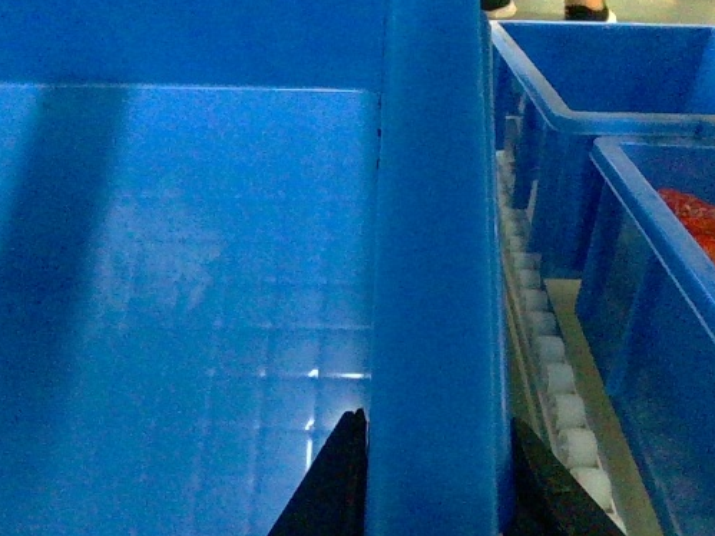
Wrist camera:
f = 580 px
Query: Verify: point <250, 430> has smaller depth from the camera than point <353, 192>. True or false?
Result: True.
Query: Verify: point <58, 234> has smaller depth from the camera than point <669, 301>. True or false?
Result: True.
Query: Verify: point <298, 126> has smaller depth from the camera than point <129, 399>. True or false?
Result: False.
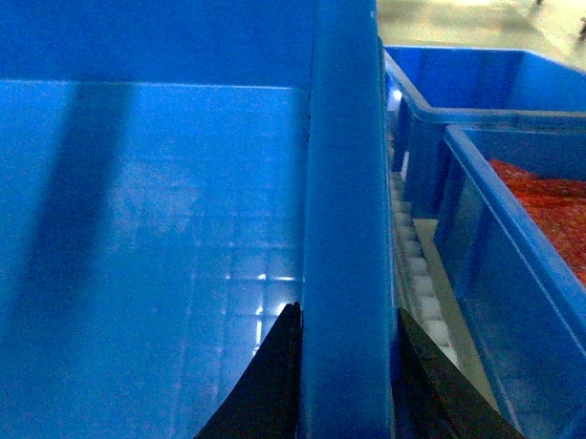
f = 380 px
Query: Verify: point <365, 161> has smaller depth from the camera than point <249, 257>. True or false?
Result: True.
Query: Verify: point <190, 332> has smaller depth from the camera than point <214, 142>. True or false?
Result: True.
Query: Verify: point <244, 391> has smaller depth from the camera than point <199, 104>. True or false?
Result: True.
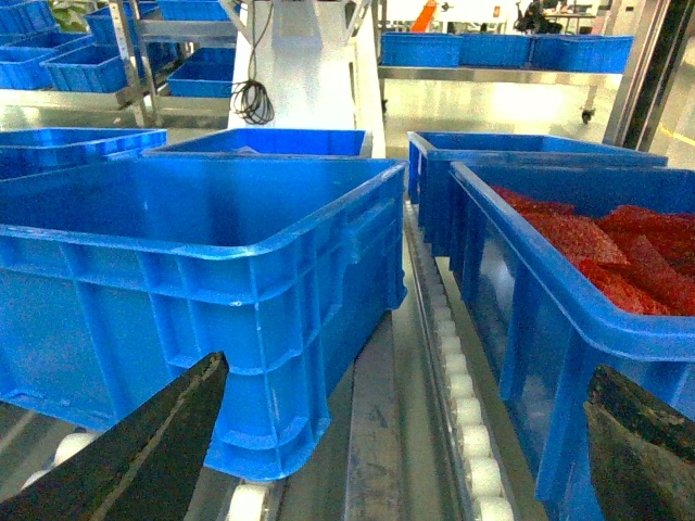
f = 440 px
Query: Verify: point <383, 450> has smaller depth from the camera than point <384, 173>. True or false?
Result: True.
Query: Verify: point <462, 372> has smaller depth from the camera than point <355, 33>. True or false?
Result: True.
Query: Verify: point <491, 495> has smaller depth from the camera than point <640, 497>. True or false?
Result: False.
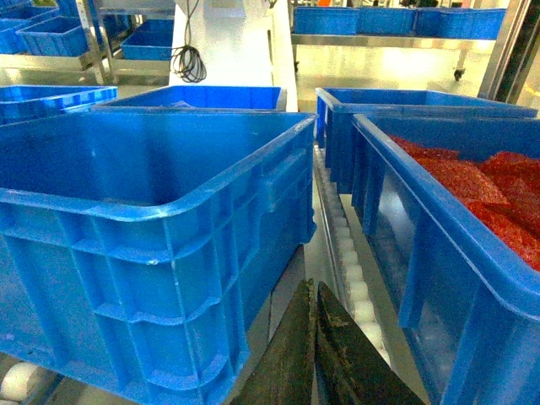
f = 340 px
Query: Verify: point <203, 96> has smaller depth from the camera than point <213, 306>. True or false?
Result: False.
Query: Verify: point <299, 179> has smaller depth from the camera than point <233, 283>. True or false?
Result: False.
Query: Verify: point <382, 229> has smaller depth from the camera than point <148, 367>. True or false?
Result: False.
